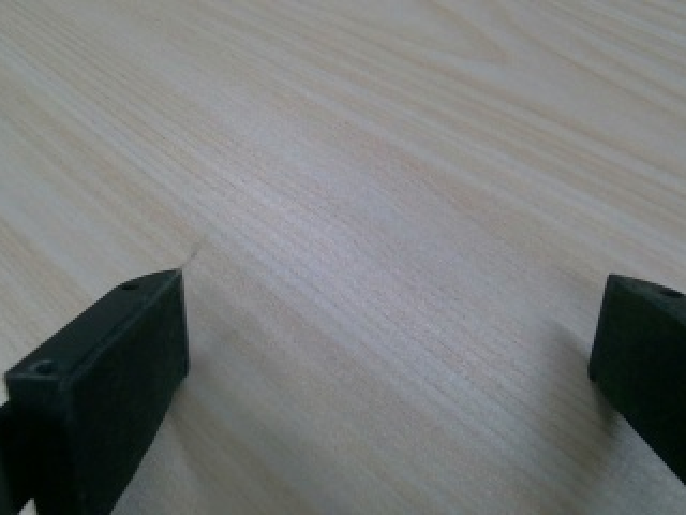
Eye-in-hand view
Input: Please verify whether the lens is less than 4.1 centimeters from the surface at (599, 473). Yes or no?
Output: no
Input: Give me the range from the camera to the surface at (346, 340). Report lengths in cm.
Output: approx. 10.3 centimeters
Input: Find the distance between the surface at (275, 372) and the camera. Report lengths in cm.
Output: approx. 10.0 centimeters
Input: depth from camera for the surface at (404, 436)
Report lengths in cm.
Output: approx. 9.4 centimeters
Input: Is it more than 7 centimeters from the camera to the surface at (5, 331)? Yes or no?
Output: yes
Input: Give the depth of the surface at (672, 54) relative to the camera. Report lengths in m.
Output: approx. 0.147 meters
